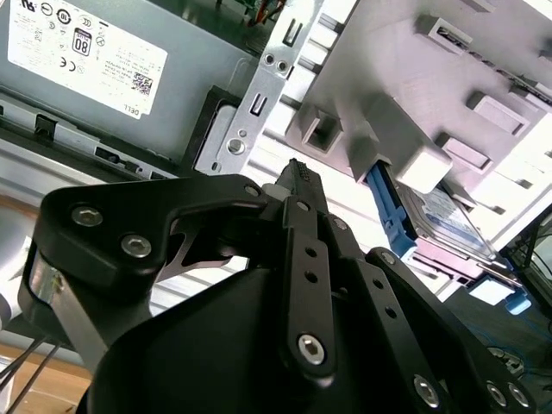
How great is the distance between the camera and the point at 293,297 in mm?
75

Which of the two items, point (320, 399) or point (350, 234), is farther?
point (350, 234)

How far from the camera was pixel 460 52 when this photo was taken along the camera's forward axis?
0.285 meters

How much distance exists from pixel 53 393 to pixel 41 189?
0.702m

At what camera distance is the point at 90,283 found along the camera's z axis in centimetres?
7.1

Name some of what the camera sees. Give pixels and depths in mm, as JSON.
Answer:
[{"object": "disk", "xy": [448, 215], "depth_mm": 295}]

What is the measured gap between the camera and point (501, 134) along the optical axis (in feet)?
1.121

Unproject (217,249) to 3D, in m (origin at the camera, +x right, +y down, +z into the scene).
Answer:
(-0.018, 0.014, 0.109)

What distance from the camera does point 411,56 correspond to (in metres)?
0.309

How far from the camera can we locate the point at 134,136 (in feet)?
0.655

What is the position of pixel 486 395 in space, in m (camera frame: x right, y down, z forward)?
(0.046, 0.042, 0.074)

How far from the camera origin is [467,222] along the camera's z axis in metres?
0.306

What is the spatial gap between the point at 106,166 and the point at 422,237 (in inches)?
8.23

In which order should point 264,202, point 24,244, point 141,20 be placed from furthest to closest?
point 24,244
point 141,20
point 264,202

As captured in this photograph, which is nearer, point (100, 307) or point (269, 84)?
point (100, 307)

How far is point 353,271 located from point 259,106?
0.109m

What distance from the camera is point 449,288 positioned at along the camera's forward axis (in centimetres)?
46.7

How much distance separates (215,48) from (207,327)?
150mm
